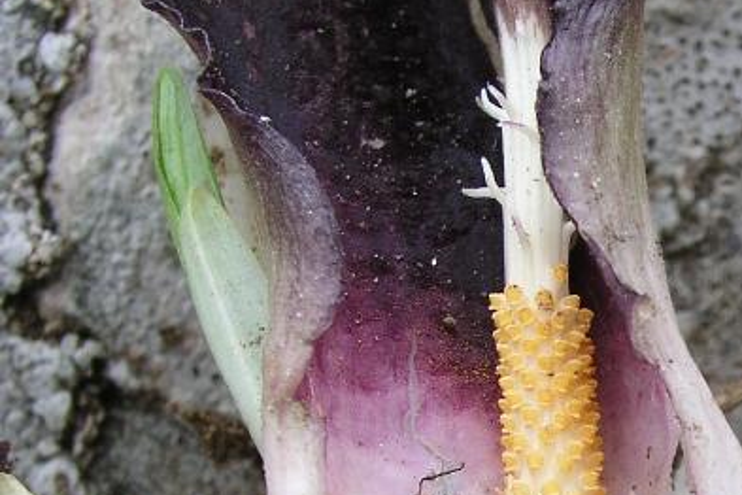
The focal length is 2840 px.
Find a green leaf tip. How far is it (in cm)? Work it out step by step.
Pixel: (208, 248)
Edge pixels: (163, 70), (257, 443)
Size in pixels = √((257 - 163)² + (443 - 70)²) = 385 px
Actual size ≈ 2.1 cm
Distance from the camera = focal length · actual size / size in pixels = 2840 · 2.1 / 385 = 15.5 cm
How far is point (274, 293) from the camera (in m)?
0.15
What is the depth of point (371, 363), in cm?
15.1
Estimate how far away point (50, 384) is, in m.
0.17
